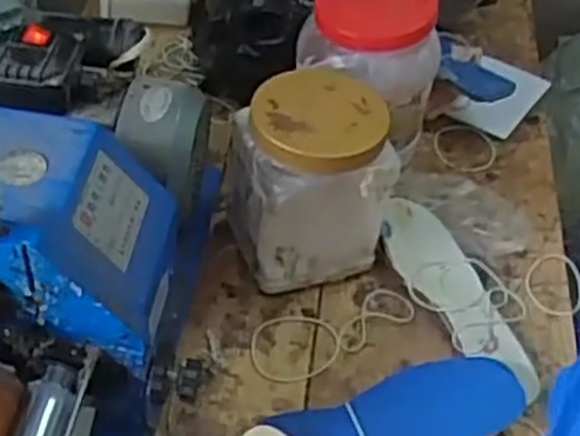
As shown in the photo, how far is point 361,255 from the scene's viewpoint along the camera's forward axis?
814mm

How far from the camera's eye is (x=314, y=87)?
0.755 meters

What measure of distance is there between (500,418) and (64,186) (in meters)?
0.398

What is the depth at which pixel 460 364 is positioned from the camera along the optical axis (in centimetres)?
73.7

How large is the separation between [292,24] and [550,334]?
16.08 inches

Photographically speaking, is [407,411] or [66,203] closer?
[66,203]

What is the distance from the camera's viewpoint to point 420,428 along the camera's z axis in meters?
0.695

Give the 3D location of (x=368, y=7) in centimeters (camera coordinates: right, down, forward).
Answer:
(7.3, -20.0, 81.0)

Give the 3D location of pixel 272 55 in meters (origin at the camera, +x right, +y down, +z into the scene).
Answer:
(-0.021, -0.181, 0.936)

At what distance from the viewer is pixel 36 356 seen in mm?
584

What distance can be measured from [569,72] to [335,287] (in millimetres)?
809

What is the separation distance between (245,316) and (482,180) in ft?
1.057

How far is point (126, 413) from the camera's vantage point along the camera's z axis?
62.7cm

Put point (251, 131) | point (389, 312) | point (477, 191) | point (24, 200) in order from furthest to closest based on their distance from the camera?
point (477, 191) → point (389, 312) → point (251, 131) → point (24, 200)

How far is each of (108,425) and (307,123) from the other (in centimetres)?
29.8

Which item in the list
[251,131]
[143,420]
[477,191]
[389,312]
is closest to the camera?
[143,420]

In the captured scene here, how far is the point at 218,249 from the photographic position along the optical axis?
847 millimetres

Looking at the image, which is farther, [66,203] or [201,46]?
[201,46]

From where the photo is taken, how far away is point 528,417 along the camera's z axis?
2.409 feet

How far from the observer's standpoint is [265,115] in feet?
2.380

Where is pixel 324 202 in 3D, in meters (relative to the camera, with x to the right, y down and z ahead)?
(0.028, -0.014, 0.733)

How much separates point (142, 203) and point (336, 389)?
248 mm

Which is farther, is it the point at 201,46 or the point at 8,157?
the point at 201,46
